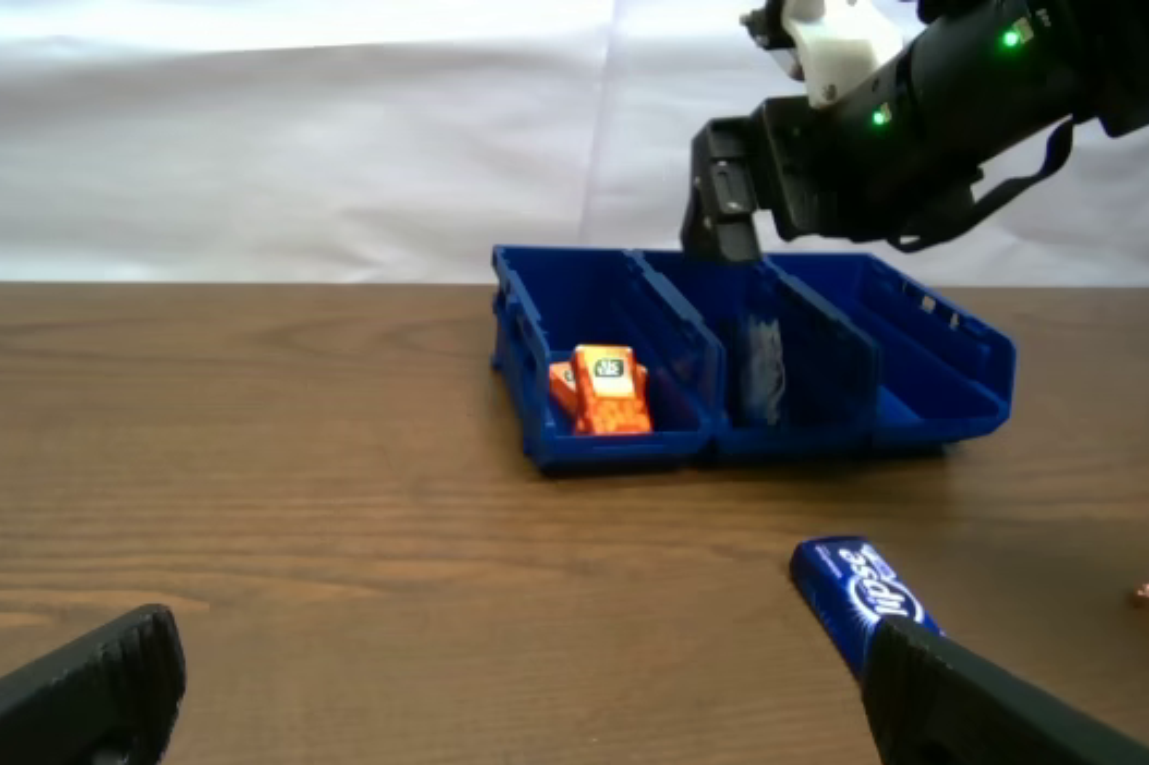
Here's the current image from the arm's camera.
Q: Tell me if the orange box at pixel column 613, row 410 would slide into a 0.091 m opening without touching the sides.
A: Yes
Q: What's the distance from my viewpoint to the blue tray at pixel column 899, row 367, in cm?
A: The blue tray at pixel column 899, row 367 appears at a camera distance of 50.0 cm.
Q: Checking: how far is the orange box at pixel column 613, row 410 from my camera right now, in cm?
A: From the viewpoint of this photo, the orange box at pixel column 613, row 410 is 40.2 cm away.
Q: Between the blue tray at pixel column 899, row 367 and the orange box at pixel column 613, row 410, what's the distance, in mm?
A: From the blue tray at pixel column 899, row 367 to the orange box at pixel column 613, row 410 it is 240 mm.
